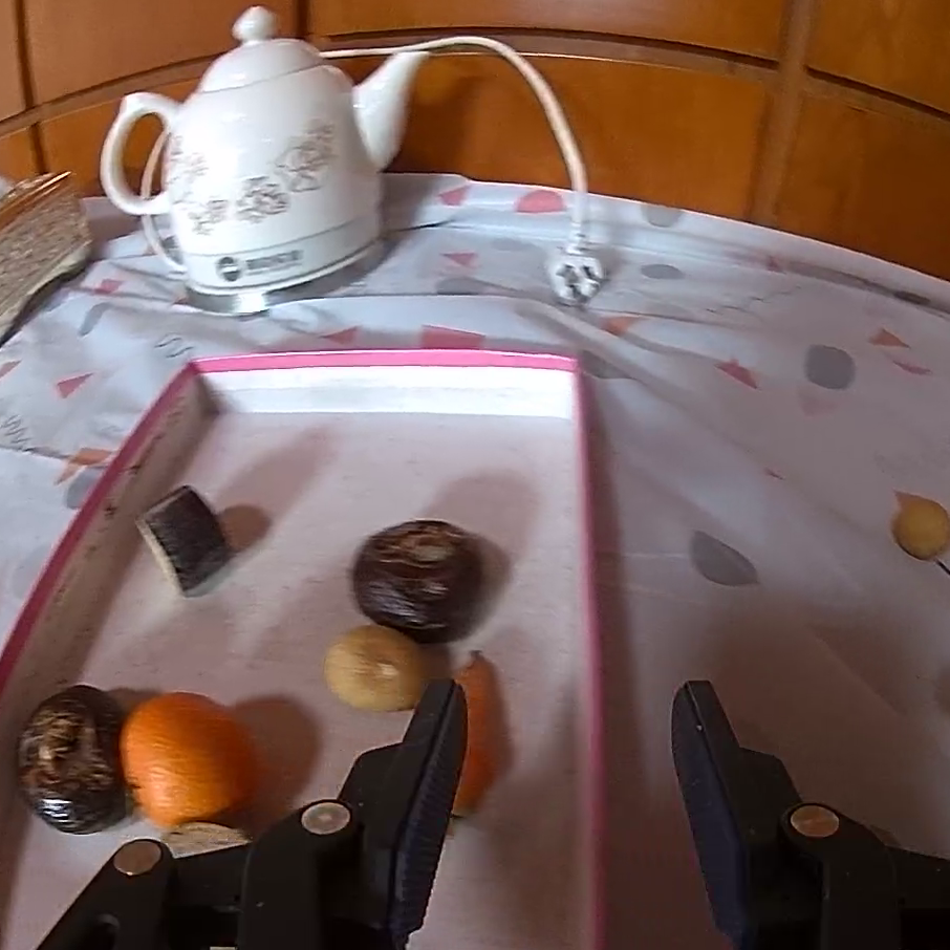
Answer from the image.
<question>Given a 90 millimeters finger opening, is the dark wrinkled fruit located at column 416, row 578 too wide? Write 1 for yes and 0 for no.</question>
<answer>0</answer>
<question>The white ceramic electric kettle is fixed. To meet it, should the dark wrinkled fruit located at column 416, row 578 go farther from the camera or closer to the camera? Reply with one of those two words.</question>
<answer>Farther.</answer>
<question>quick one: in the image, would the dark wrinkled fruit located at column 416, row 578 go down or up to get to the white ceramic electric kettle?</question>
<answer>Up.</answer>
